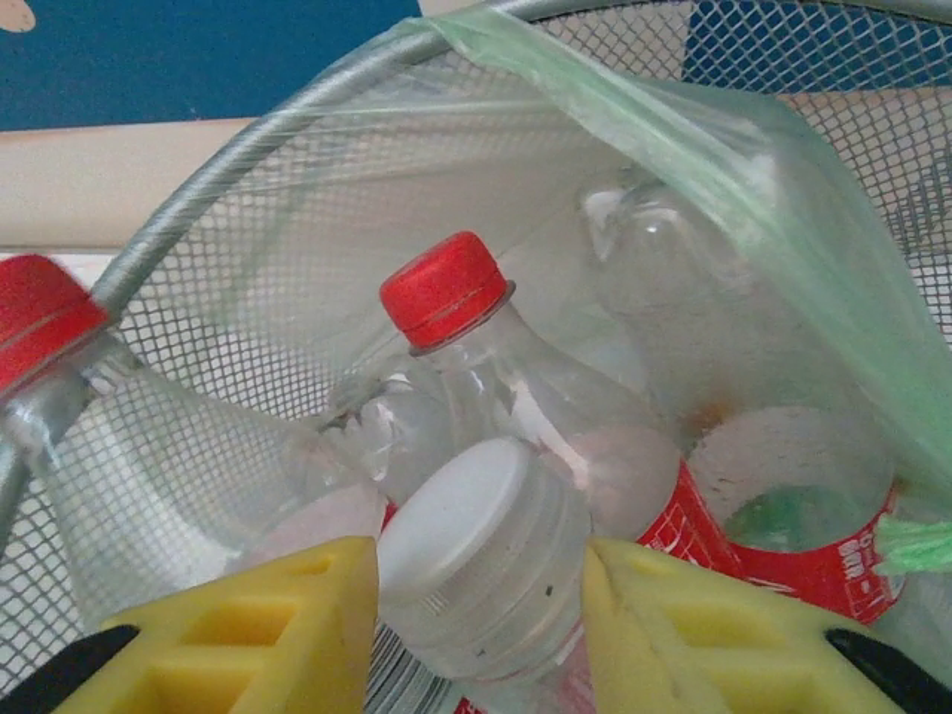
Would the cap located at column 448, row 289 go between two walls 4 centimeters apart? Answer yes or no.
Yes
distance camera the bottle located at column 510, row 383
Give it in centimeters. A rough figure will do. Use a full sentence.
Seen from the camera, the bottle located at column 510, row 383 lies at a depth of 14 centimeters.
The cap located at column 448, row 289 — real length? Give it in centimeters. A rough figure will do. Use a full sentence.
Tip to tip, the cap located at column 448, row 289 measures about 3 centimeters.
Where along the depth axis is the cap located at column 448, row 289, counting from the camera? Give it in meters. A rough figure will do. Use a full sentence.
The cap located at column 448, row 289 appears at a camera distance of 0.14 meters.
